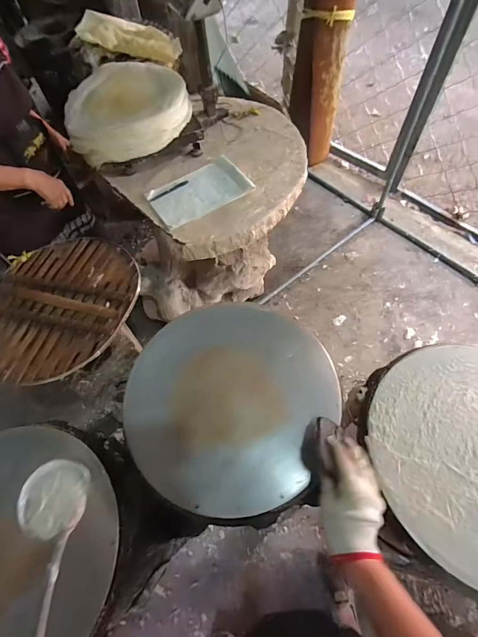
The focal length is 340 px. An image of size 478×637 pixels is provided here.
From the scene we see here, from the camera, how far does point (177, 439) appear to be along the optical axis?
1.949ft

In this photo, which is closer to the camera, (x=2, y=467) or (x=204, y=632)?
(x=2, y=467)

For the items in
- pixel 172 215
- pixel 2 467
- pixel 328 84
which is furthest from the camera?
pixel 328 84

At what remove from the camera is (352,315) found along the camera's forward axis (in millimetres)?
1642

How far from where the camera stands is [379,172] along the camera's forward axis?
214.8 centimetres

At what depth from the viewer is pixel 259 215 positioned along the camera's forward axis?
0.984m

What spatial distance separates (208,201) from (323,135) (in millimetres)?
1488

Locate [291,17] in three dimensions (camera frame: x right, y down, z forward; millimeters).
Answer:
(332, -1899, 2137)

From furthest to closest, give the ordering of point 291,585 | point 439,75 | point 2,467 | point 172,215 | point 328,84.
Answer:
point 328,84
point 439,75
point 291,585
point 172,215
point 2,467

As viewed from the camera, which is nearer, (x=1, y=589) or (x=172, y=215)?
(x=1, y=589)

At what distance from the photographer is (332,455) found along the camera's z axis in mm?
499

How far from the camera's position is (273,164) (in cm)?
111.0

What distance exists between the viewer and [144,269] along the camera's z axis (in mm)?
1460

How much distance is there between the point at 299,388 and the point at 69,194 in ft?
2.970

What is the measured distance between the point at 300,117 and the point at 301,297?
124.9cm

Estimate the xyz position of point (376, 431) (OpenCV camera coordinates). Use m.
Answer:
(0.237, 0.195, 0.583)

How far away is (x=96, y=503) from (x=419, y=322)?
1526mm

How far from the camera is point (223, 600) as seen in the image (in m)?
1.135

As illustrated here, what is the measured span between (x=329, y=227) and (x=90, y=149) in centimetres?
134.4

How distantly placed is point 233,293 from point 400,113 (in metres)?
1.652

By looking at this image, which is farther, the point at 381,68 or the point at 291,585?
the point at 381,68

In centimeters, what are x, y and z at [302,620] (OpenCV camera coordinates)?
(12.6, 59.8, 67.1)

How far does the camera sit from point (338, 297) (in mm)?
1694
